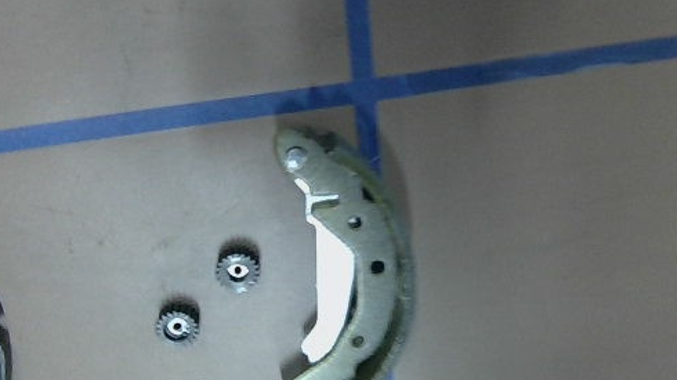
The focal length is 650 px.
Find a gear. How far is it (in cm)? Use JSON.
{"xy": [238, 270], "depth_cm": 32.3}
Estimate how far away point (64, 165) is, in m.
0.291
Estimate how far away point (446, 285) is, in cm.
33.9
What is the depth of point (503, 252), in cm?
33.2
